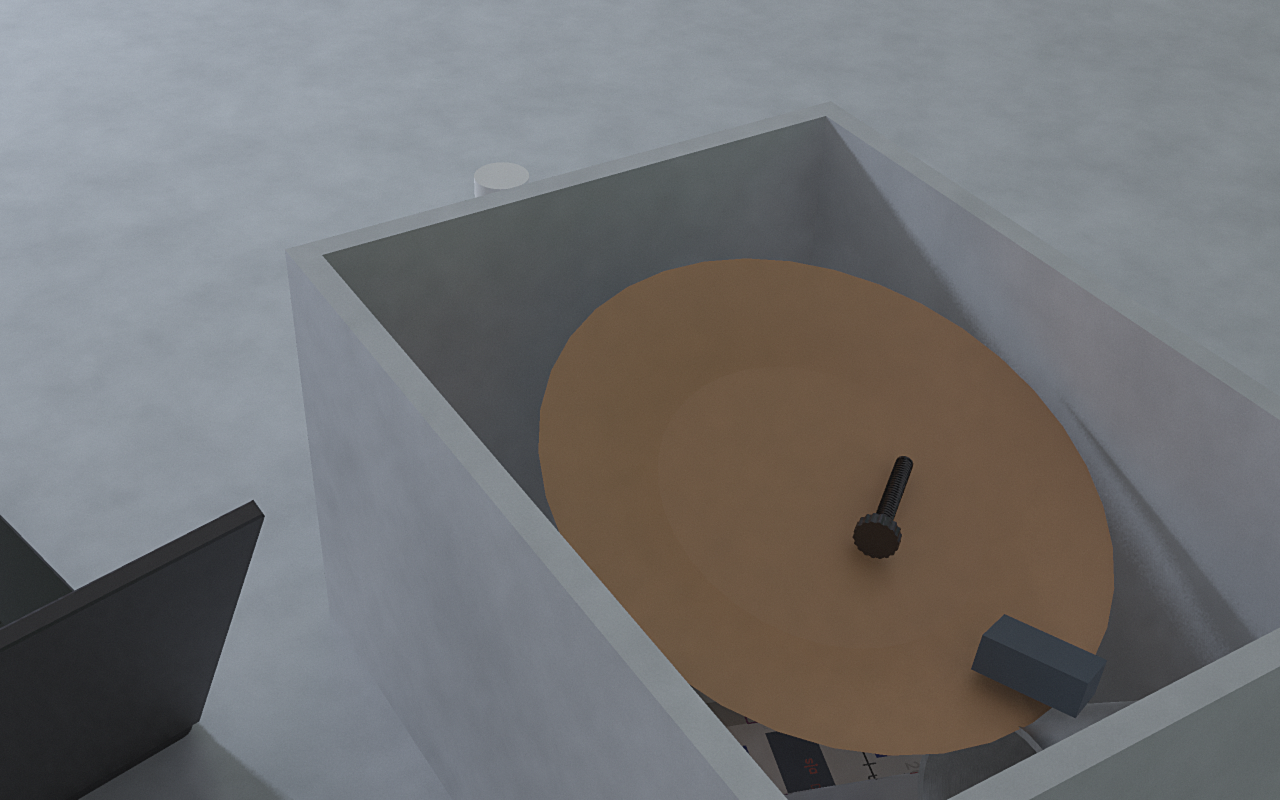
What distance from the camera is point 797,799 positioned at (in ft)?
2.414

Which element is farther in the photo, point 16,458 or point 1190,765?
point 16,458

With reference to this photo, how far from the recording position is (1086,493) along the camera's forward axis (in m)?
0.717

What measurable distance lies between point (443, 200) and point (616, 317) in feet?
1.726

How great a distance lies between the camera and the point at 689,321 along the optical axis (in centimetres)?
72.6

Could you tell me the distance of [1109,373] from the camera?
28.36 inches

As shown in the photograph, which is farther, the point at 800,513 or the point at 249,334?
the point at 249,334

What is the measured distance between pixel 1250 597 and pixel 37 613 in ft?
1.563

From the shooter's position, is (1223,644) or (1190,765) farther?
(1223,644)

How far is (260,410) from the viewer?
3.275 ft

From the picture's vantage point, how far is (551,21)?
1464mm

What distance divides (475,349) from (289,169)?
0.495 metres

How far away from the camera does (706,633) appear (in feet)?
2.046

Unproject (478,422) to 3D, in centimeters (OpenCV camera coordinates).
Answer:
(-8.1, 1.1, 82.9)

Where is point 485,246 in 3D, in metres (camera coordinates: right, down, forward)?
(-0.072, -0.072, 0.773)

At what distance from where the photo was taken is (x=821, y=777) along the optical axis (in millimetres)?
737

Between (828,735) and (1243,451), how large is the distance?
0.694 feet
